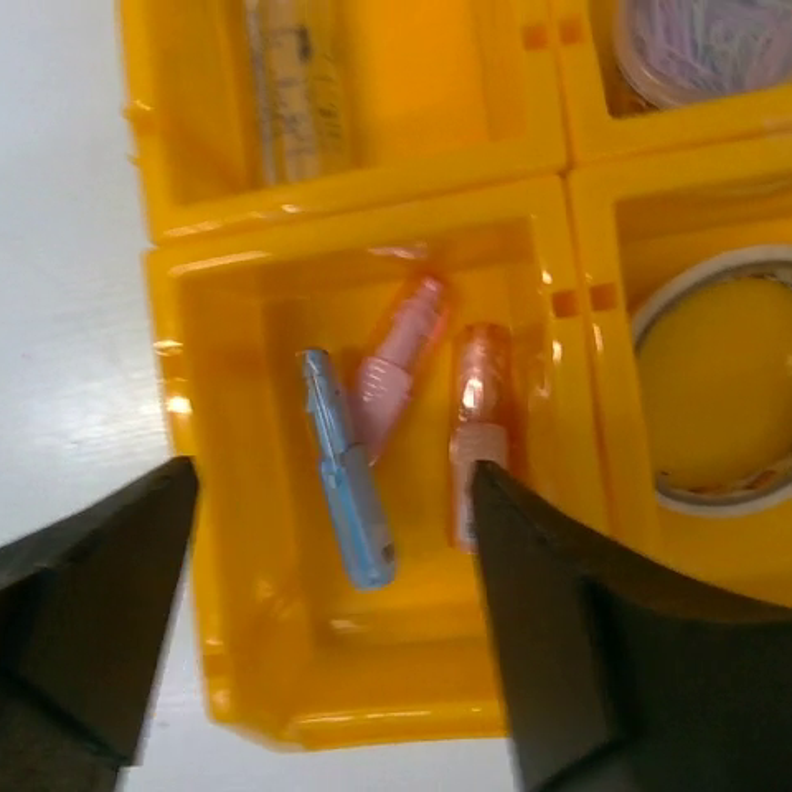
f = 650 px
the blue marker how wide
Reply in plain English.
Answer:
The blue marker has a width of 1.8 centimeters.
How long is the blue marker in actual size? Reply in plain English.
Answer:
End to end, the blue marker spans about 8.8 centimeters.
